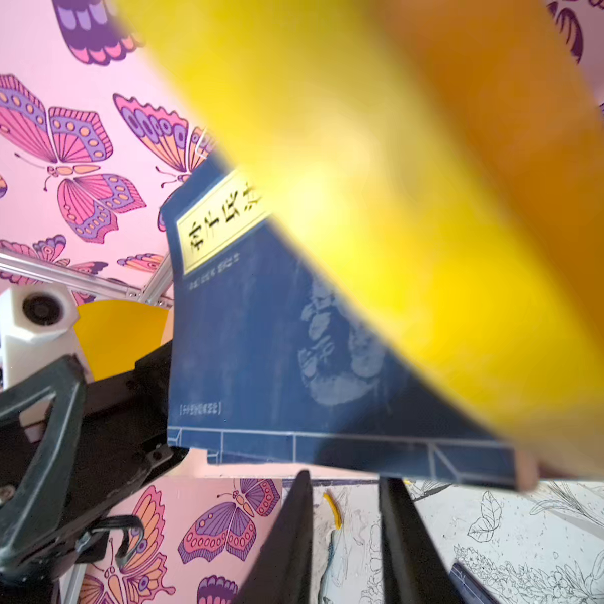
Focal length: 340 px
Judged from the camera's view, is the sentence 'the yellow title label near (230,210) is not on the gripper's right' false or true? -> True.
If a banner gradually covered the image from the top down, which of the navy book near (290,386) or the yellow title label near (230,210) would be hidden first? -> The yellow title label.
